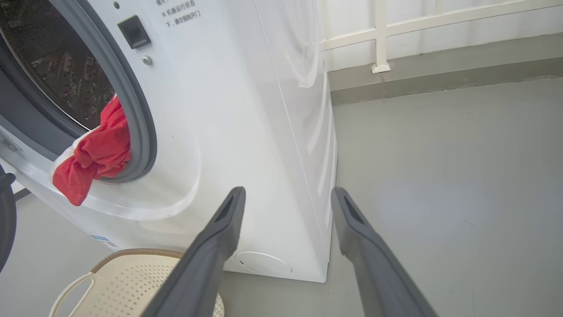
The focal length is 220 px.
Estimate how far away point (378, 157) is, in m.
0.643
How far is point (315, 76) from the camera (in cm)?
39.4
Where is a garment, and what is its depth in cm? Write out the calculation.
Pixel: (96, 156)
Edges: (80, 137), (119, 173)
Apparent size = √((119 − 80)² + (173 − 137)²) = 53 px
Physical size ≈ 6.5 cm
Distance from the camera = focal length × physical size / apparent size = 220 × 6.5 / 53 = 27.0 cm
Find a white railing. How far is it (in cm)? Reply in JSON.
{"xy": [376, 33], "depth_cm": 79.4}
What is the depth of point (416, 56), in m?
0.895
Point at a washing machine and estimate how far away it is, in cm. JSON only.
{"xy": [210, 64], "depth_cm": 16.1}
